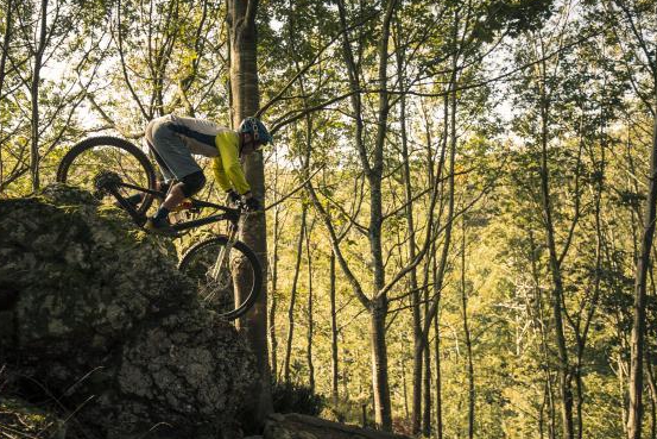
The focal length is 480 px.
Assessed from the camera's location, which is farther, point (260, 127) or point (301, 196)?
point (301, 196)

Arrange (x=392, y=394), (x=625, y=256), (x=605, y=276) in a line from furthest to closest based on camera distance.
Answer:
(x=392, y=394) → (x=625, y=256) → (x=605, y=276)

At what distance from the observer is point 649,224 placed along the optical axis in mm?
10685

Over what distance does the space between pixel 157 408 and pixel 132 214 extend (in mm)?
2583

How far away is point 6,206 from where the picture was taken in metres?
4.28

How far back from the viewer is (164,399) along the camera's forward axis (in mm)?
4072

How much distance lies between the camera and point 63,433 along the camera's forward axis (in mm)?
3302

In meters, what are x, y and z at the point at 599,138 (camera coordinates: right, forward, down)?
(8.77, 15.60, -2.62)

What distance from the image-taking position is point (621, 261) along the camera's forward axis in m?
17.2

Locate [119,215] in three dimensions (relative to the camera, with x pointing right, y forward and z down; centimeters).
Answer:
(-206, 472, -4)

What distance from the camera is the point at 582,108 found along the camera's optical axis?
15.8 m

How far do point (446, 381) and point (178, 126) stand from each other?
4062cm

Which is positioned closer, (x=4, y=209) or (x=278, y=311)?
(x=4, y=209)

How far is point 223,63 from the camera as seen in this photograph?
13.9m

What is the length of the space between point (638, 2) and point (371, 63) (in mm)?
7985

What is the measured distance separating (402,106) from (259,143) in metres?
11.8

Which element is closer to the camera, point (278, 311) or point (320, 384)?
point (278, 311)

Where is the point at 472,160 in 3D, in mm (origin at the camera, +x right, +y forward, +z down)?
(5206, 17422, -2152)

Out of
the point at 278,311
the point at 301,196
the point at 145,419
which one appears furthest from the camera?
the point at 278,311

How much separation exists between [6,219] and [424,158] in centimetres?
1727

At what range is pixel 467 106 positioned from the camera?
15.7 m

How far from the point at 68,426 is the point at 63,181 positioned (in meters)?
3.26

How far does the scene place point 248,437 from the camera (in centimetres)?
539
